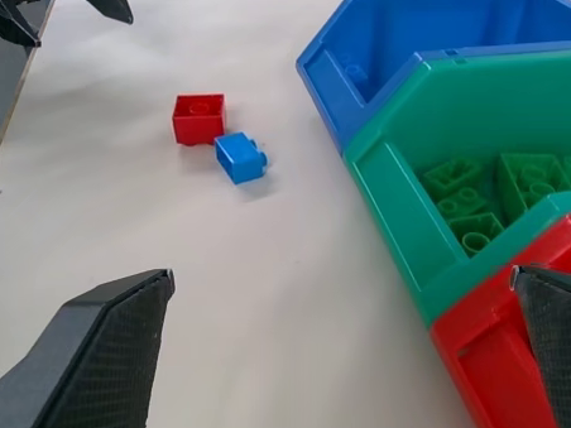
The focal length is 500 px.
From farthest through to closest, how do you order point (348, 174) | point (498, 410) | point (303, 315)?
1. point (348, 174)
2. point (303, 315)
3. point (498, 410)

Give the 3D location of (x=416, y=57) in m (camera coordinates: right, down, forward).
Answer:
(0.066, -0.079, 0.254)

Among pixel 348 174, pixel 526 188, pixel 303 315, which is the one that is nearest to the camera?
pixel 303 315

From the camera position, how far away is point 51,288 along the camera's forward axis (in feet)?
0.816

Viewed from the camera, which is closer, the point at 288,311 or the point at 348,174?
the point at 288,311

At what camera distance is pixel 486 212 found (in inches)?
10.06

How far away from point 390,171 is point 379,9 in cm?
15.8

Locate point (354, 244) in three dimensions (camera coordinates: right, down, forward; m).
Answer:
(0.036, 0.016, 0.262)

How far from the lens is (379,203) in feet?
0.779

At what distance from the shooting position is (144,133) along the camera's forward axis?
0.356 meters

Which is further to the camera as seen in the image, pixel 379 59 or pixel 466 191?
pixel 379 59

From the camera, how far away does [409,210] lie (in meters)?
0.221

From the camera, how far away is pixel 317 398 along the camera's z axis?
195 mm

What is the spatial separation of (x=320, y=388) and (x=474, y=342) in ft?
0.213

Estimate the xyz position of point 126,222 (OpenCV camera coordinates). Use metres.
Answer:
(-0.088, 0.005, 0.284)

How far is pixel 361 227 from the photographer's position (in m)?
0.271

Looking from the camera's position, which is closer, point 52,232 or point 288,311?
point 288,311

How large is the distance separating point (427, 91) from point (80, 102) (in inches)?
10.39

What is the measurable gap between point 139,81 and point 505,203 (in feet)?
0.974

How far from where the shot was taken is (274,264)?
254mm

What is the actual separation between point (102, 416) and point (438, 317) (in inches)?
5.64

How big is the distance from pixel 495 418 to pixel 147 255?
18.3cm

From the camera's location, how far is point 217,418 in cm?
19.0
